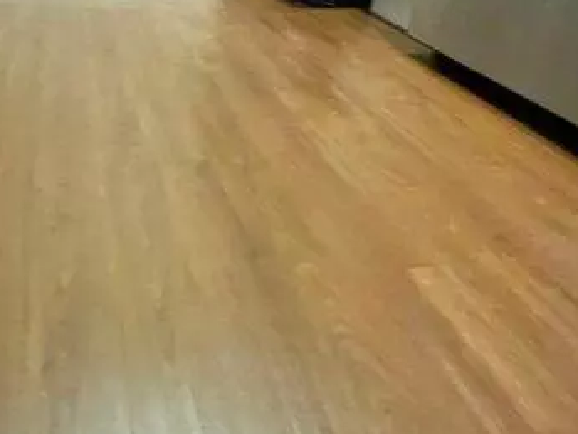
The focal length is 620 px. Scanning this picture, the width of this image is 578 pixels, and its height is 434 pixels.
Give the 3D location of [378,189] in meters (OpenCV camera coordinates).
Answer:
(0.12, -0.04, 0.88)

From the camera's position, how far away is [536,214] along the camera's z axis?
2.88ft

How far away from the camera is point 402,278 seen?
713 millimetres

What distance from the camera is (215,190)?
0.83 metres

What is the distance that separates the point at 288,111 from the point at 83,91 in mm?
377

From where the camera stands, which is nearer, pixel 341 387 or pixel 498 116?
pixel 341 387

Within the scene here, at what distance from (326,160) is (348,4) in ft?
3.49

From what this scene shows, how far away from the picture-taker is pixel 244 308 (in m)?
0.63

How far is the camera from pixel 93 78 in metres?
1.15

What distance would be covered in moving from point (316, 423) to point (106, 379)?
18cm

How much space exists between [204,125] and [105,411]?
1.96 feet

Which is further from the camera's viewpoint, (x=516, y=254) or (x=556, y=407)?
(x=516, y=254)

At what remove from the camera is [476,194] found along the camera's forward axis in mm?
907

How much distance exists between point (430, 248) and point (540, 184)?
28 cm

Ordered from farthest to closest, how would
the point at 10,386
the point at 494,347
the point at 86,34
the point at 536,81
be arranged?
1. the point at 86,34
2. the point at 536,81
3. the point at 494,347
4. the point at 10,386

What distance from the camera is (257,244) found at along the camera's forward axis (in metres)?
0.73

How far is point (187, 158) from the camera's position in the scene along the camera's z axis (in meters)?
0.90

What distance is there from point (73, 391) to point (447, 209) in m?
0.54

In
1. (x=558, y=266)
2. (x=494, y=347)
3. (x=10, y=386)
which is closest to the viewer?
(x=10, y=386)

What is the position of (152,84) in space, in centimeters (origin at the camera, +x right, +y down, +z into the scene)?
(-26, -25, 114)

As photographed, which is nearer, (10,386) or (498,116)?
(10,386)

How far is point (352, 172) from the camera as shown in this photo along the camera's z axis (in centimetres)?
92

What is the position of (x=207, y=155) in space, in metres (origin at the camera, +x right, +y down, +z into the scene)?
(-0.13, -0.09, 0.92)
